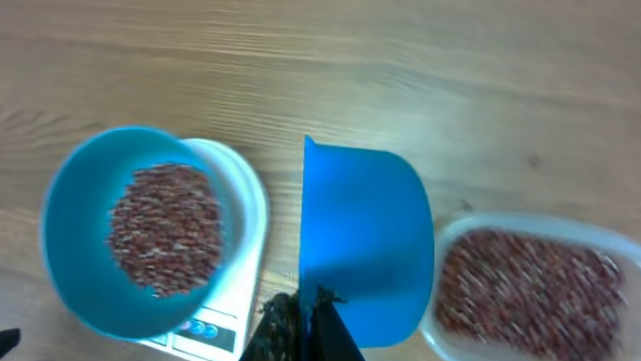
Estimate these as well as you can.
farther item, the point at column 315, row 295 vs the point at column 357, row 33 - the point at column 357, row 33
the point at column 60, row 253 distance to camera - 0.289 metres
camera-to-point at column 624, row 190 distance - 0.307 metres
spatial distance the point at column 239, row 185 to the point at column 361, row 51 - 0.177 metres
lens-to-point at column 361, row 51 distance - 0.349 metres
the point at column 239, row 185 z distance from camera - 0.322 metres
